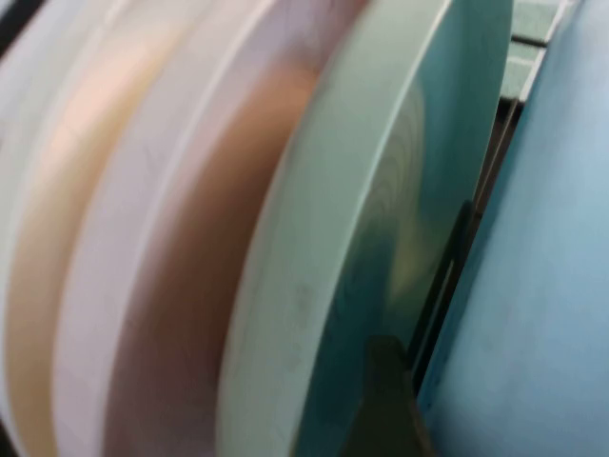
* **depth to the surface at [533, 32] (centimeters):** 34.9
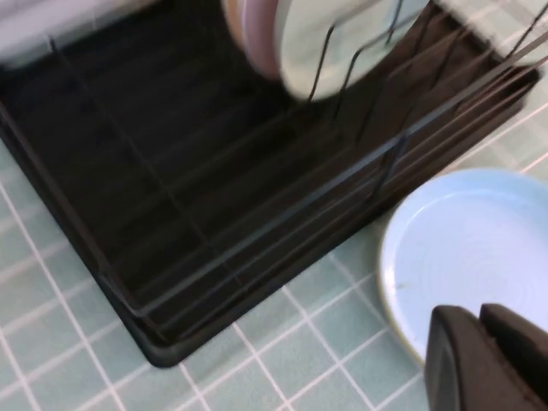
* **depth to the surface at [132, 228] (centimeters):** 43.6
